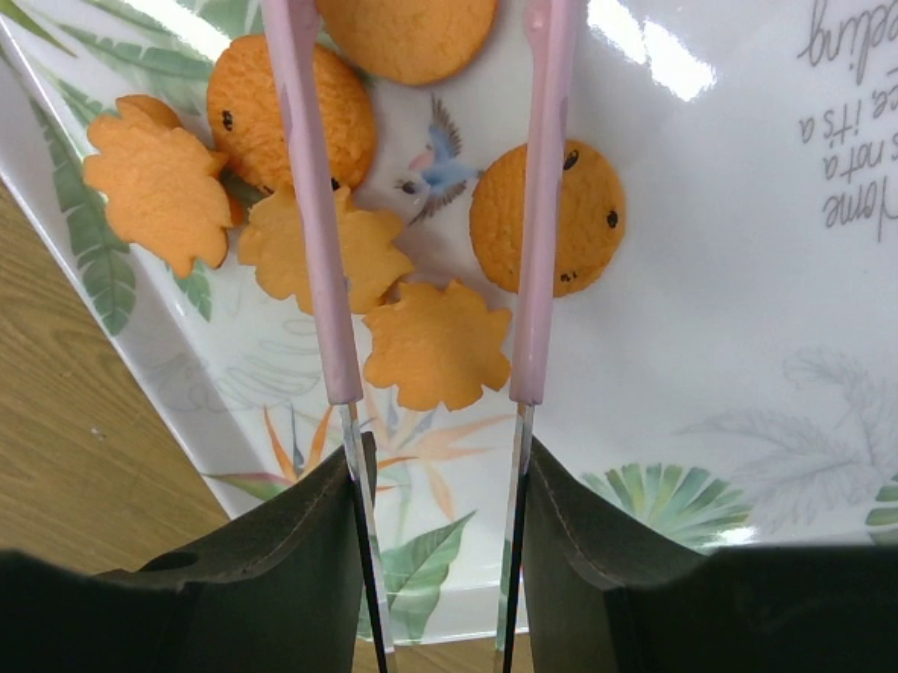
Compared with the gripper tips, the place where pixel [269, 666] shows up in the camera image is lower.
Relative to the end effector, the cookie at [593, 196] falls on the right.
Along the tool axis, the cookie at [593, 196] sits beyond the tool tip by 0.05 m.
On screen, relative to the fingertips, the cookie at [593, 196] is higher.
